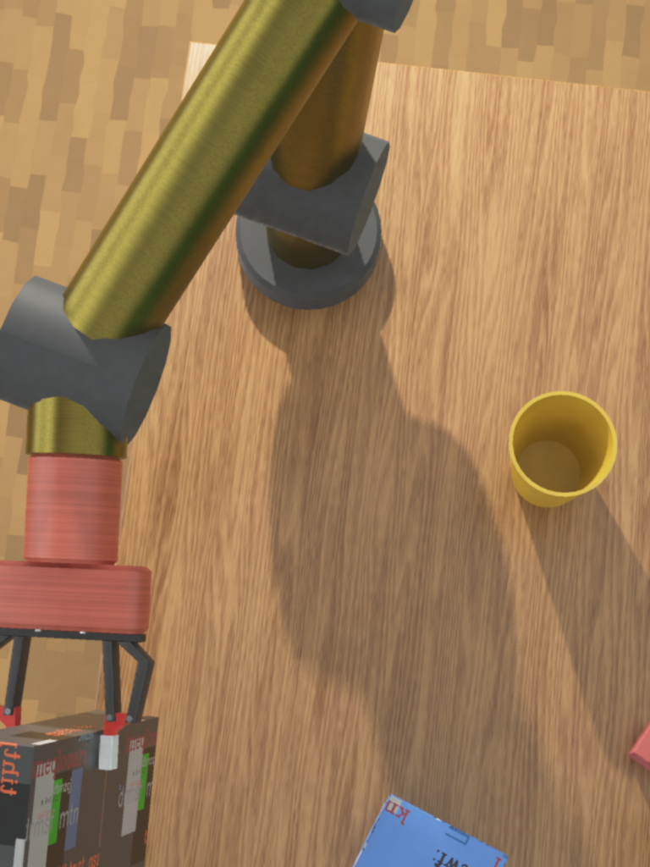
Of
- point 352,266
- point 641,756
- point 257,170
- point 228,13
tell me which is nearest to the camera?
point 257,170

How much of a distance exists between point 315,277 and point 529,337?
0.194 m

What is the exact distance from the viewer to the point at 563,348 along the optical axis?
5.340ft

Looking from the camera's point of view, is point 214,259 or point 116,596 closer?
point 116,596

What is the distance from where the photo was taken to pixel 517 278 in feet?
5.391

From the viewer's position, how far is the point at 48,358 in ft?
4.374

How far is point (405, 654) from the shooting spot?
156.2cm

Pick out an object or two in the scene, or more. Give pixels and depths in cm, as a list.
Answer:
- cup [560, 448]: 160.2 cm

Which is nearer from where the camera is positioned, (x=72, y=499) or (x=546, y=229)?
(x=72, y=499)

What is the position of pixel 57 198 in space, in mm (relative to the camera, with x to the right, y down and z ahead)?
(-358, -315, 2519)

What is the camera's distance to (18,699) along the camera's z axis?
1368mm

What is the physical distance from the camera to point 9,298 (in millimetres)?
2484

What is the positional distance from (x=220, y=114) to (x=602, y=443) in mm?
449

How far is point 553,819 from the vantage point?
1.530 m

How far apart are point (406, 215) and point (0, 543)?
95.2 cm

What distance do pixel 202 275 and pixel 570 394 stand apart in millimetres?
349

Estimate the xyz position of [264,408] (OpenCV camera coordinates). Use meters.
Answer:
(-0.052, -0.021, 1.613)

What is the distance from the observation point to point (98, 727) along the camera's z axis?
136.6cm
